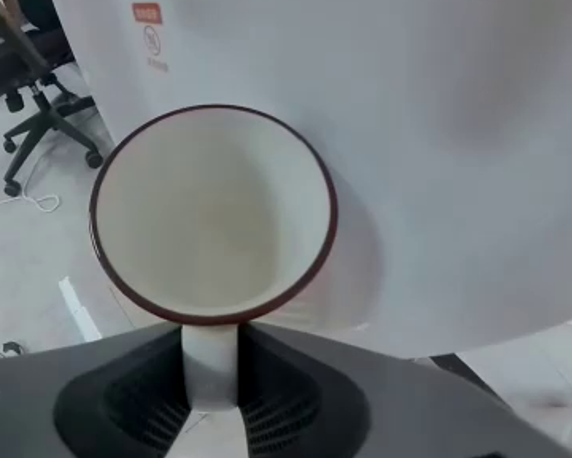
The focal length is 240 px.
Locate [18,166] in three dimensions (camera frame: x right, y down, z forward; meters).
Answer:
(-1.007, -0.221, 0.539)

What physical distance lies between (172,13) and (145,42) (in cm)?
3.8

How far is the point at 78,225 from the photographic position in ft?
1.964

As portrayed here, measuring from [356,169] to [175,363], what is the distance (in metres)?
0.093

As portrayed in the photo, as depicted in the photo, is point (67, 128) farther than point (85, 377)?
Yes

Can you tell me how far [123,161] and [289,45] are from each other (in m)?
0.076

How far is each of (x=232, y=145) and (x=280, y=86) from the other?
3.4cm

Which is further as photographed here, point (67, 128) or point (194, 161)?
point (67, 128)

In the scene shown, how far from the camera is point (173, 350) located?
3.04 inches

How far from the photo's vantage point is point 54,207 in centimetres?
60.1

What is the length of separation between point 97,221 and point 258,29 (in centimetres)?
8.8

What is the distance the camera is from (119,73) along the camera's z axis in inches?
4.96

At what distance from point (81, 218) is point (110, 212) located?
0.804 metres

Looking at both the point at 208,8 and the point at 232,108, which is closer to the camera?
the point at 208,8

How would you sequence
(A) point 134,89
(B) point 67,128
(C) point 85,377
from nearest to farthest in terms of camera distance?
(C) point 85,377 < (A) point 134,89 < (B) point 67,128

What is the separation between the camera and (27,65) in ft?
1.088

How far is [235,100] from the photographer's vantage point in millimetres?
89

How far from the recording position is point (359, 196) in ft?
0.265

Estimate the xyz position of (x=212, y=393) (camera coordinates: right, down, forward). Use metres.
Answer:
(-0.026, 0.067, 0.085)

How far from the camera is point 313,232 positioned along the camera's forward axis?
94 mm

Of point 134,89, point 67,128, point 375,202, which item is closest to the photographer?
point 375,202

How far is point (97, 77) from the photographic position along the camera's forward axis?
0.136 m

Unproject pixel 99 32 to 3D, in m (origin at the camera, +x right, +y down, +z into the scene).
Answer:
(-0.125, -0.141, 0.103)
